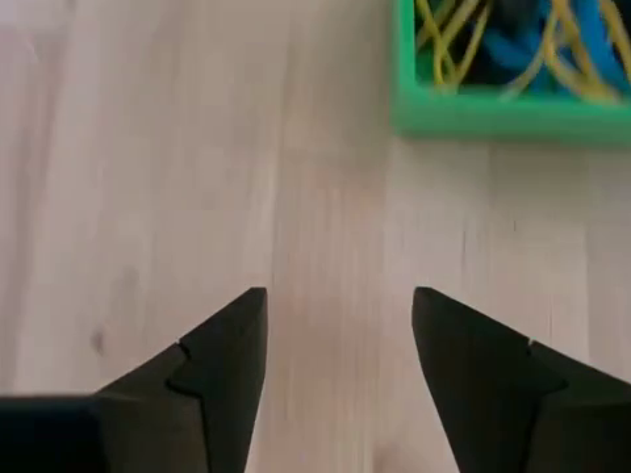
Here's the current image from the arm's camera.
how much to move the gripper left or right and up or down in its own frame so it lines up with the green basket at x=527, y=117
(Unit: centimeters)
Right: 7.6cm, up: 4.0cm.
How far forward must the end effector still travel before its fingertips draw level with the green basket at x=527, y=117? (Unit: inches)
Around 3.0in.
